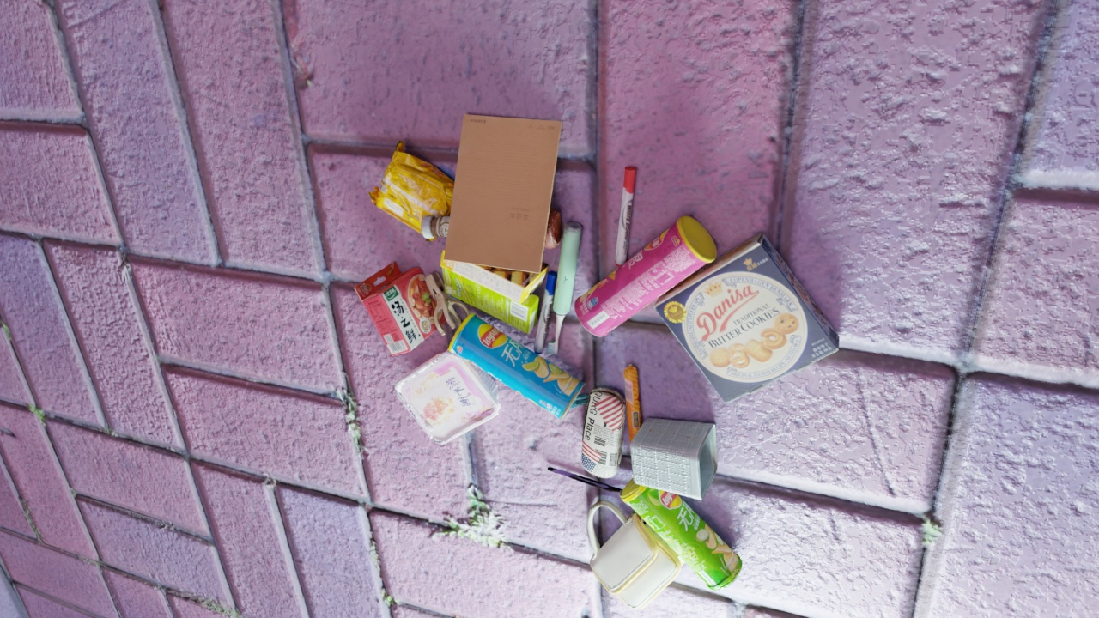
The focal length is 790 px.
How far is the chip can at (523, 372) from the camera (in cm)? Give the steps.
Edges: (456, 328), (575, 404)
Actual span across the line of sight ≈ 22.1 cm
Span in the image = √((575 - 456)² + (404 - 328)²) = 141 px
Distance = focal length · actual span / span in the image = 790 · 22.1 / 141 = 123.8 cm
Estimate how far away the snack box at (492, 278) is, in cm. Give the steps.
Edges: (440, 259), (544, 276)
Actual span across the line of sight ≈ 15.7 cm
Span in the image = √((544 - 440)² + (276 - 259)²) = 105 px
Distance = focal length · actual span / span in the image = 790 · 15.7 / 105 = 118.1 cm
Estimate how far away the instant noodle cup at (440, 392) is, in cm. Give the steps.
Edges: (420, 427), (493, 377)
Actual span across the line of sight ≈ 14.9 cm
Span in the image = √((493 - 420)² + (427 - 377)²) = 88 px
Distance = focal length · actual span / span in the image = 790 · 14.9 / 88 = 133.8 cm
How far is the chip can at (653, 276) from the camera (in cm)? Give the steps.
Edges: (585, 328), (707, 230)
Actual span across the line of sight ≈ 21.8 cm
Span in the image = √((707 - 585)² + (328 - 230)²) = 156 px
Distance = focal length · actual span / span in the image = 790 · 21.8 / 156 = 110.4 cm
